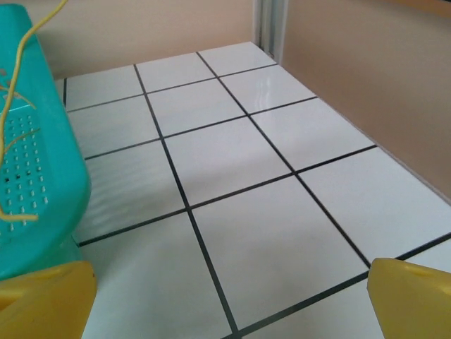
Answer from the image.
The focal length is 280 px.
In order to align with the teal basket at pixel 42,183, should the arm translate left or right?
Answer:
left
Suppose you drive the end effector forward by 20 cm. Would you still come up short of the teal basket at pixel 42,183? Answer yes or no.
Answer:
no
